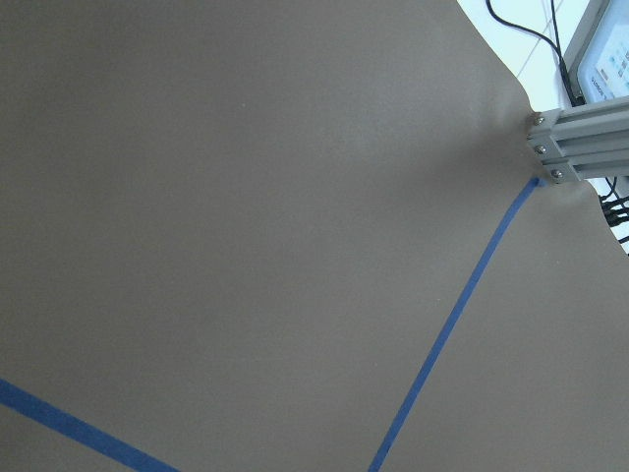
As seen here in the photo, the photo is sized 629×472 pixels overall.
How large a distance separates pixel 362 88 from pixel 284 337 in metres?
0.183

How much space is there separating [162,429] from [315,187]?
178 mm

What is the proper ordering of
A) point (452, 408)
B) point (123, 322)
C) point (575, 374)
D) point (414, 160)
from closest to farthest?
point (123, 322) → point (414, 160) → point (452, 408) → point (575, 374)

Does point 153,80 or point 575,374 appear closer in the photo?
point 153,80

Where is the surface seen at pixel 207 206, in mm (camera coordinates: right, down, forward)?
(-65, -19, 276)

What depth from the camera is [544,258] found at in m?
0.432

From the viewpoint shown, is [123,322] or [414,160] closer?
[123,322]

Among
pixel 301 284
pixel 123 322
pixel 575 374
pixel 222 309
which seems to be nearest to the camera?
pixel 123 322

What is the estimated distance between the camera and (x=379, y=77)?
33.5 cm

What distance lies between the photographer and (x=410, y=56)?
348 millimetres

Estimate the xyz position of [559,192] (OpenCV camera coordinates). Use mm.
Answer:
(236, -44, 438)

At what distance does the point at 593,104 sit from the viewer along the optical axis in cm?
37.2

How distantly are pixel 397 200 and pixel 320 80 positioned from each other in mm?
104

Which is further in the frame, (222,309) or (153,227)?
(222,309)

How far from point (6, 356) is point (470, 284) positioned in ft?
1.075

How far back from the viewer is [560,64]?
59.7 centimetres

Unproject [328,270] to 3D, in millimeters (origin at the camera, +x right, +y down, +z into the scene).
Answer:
(10, 23, 318)

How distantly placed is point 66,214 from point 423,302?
25.6 centimetres

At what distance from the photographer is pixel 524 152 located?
0.411 metres

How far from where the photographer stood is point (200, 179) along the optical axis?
0.274 m

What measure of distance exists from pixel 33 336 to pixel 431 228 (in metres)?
0.277

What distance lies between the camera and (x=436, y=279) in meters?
0.367

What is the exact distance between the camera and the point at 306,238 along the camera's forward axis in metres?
0.309
